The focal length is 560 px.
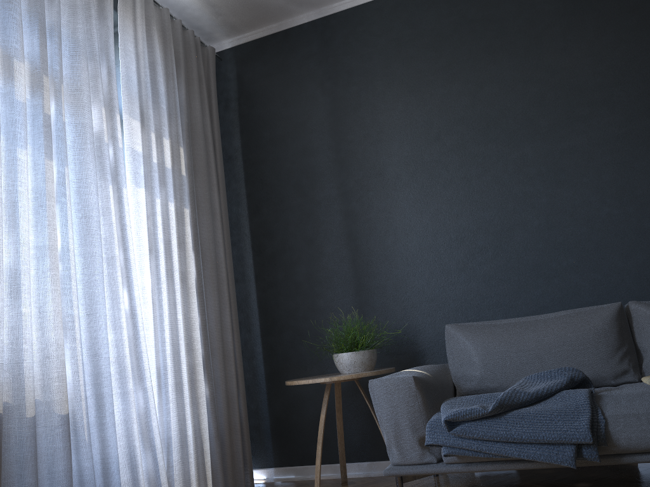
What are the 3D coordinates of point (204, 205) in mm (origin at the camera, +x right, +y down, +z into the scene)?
(-692, -272, 3236)

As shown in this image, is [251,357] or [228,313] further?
[251,357]

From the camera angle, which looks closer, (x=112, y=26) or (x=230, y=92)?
(x=112, y=26)

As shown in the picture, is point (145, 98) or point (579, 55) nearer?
point (145, 98)

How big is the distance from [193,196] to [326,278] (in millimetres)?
972

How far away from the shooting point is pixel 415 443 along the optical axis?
2325mm

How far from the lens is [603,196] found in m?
3.05

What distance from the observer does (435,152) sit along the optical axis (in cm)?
340

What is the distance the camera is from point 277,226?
3.70 meters

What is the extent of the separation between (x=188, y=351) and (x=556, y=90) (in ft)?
8.16

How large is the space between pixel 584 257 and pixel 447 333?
2.85ft

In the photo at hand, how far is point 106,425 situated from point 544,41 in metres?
3.04

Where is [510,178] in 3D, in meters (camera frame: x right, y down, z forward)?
(1.06, -0.42, 3.23)

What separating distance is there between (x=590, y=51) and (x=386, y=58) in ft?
3.89

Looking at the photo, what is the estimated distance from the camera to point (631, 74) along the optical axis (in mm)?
3080

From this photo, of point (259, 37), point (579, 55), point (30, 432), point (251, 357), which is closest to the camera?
point (30, 432)

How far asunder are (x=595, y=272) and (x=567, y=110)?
93 cm

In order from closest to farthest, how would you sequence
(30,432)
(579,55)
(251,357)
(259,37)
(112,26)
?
(30,432) → (112,26) → (579,55) → (251,357) → (259,37)

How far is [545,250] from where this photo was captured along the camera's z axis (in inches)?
123

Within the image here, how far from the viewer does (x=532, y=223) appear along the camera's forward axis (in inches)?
124

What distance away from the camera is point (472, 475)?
2.99 metres

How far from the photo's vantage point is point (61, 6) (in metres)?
2.46

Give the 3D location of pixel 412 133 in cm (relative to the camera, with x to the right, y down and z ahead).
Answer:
(54, -73, 346)
